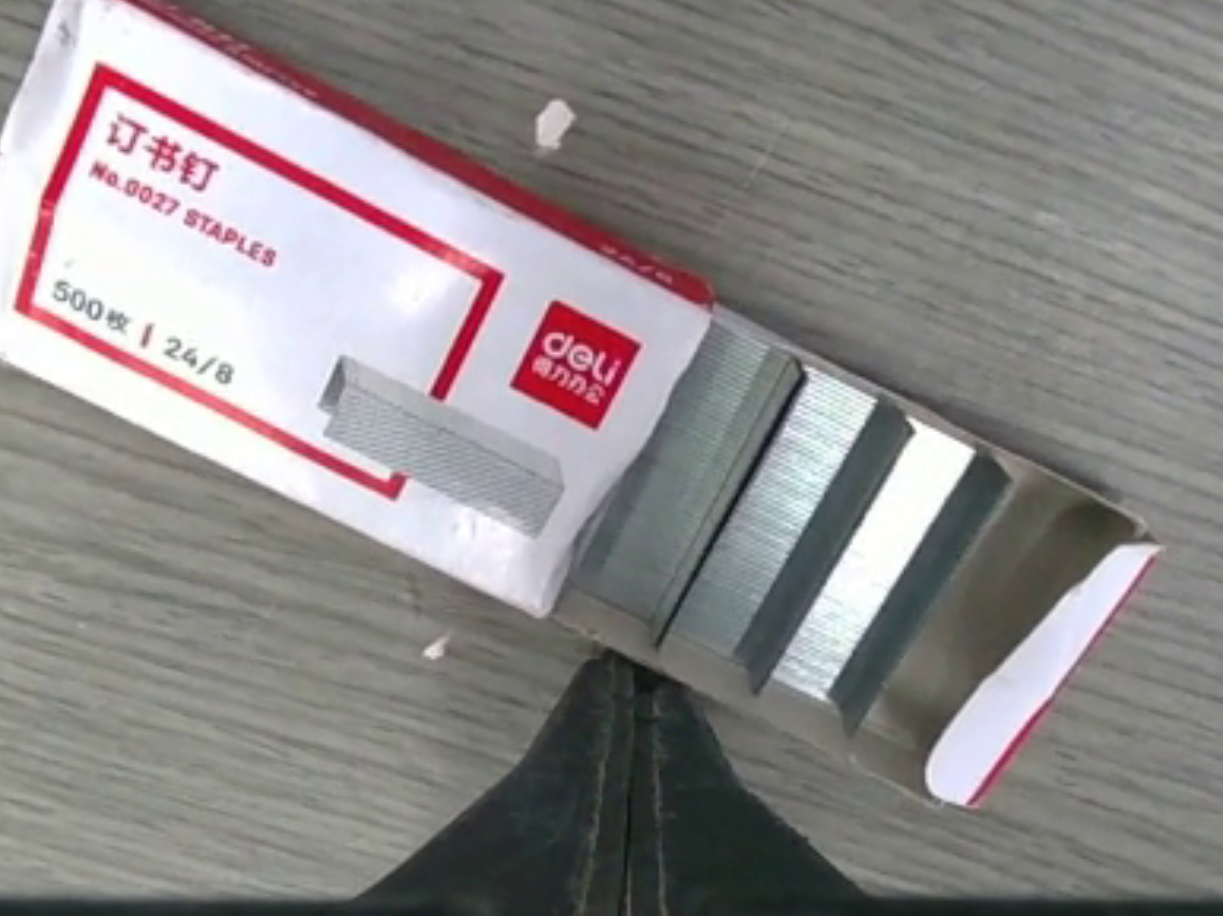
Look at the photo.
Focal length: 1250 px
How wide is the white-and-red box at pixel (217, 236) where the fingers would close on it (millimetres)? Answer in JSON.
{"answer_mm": 39}
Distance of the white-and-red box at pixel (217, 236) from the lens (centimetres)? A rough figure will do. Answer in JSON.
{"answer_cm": 12}
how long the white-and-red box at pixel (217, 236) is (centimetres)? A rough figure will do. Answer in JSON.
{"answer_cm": 7}
